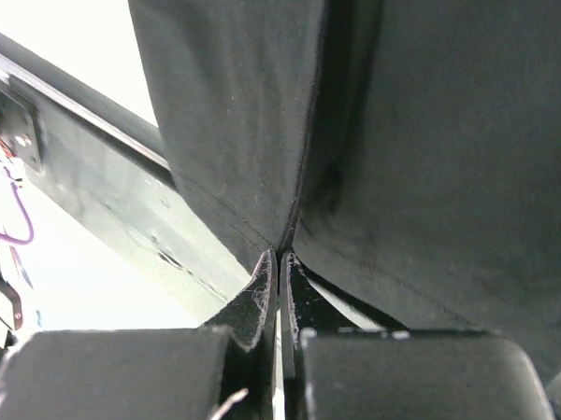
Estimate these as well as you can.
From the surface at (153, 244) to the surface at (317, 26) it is 21.4 cm.
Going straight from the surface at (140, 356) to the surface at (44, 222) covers 47.2 cm.
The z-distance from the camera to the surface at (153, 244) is 29.3 cm.
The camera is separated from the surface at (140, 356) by 3.2 cm.
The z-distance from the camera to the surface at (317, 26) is 14.5 cm.
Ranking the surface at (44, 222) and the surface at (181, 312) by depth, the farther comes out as the surface at (44, 222).
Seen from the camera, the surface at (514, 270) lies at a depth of 14.0 cm.
